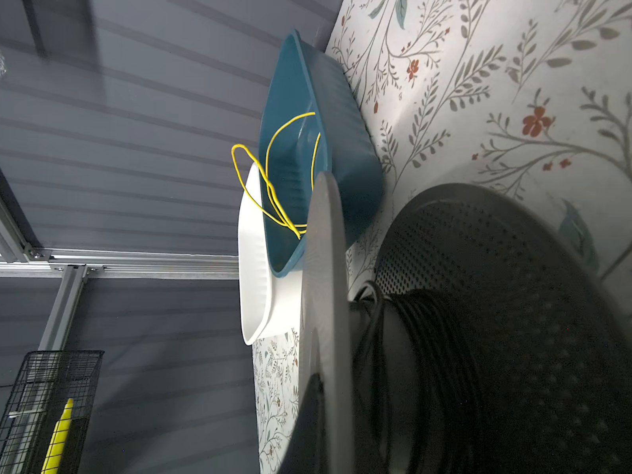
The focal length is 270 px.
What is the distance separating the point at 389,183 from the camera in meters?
0.23

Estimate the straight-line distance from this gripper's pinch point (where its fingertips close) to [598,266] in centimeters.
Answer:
12.0

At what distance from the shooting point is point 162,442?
529mm

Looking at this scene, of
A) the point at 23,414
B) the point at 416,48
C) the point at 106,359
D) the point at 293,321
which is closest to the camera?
the point at 416,48

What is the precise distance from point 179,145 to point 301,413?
1.694 ft

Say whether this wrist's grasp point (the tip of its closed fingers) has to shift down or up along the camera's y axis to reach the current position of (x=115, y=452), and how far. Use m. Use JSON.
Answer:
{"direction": "down", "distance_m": 0.311}

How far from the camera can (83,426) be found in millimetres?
396

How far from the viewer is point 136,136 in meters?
0.46

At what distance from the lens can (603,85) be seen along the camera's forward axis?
0.11 meters

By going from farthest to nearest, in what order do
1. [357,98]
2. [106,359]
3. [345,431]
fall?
1. [106,359]
2. [357,98]
3. [345,431]

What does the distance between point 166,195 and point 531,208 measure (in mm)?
607

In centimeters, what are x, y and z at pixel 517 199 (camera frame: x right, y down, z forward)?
(10.6, -1.8, 13.3)

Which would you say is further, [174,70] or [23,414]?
[23,414]

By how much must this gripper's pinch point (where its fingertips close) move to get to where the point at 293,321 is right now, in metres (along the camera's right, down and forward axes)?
(-0.035, 0.058, 0.276)

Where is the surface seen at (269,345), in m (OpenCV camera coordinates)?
(-0.085, 0.191, 0.506)

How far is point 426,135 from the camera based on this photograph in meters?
0.19

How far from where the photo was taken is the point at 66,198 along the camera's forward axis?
52.5cm

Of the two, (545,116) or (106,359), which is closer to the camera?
(545,116)

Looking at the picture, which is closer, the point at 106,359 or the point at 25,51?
the point at 25,51

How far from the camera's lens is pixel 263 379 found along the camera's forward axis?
0.53 metres

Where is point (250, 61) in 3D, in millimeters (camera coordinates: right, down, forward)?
(-97, -246, 406)

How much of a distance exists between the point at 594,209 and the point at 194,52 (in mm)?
462

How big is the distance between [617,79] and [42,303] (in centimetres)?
86.2

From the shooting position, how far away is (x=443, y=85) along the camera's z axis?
18.1 cm

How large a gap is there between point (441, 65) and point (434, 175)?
2.88 inches

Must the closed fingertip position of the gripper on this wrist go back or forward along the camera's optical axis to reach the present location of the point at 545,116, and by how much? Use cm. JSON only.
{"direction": "forward", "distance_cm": 3.0}

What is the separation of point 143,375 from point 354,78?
2.156 ft
